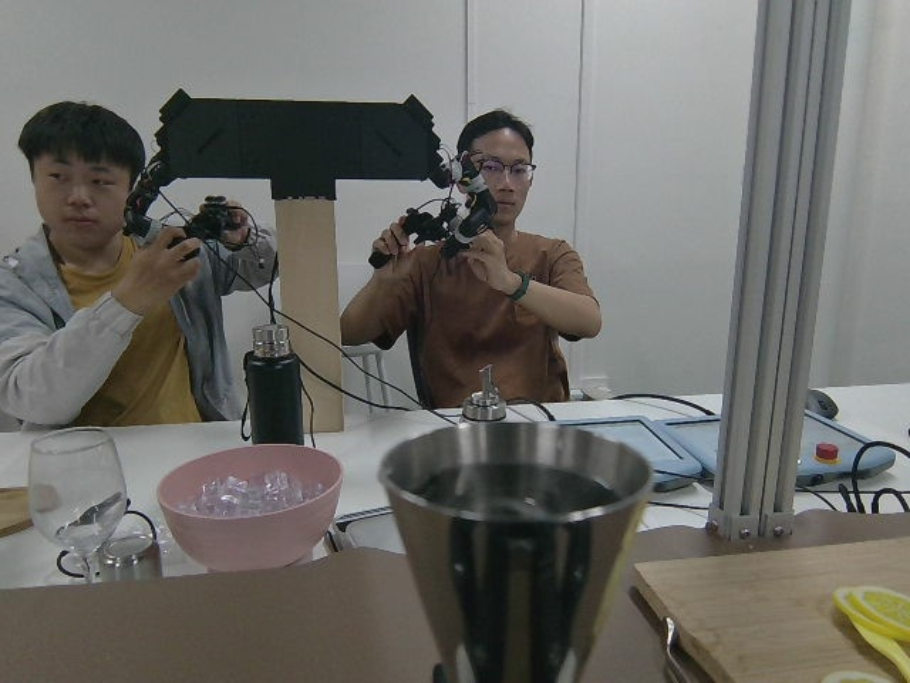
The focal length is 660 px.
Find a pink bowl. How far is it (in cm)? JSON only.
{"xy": [273, 539], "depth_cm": 65.2}
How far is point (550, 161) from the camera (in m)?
2.421
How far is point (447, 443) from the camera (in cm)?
25.5
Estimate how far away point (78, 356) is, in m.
1.075
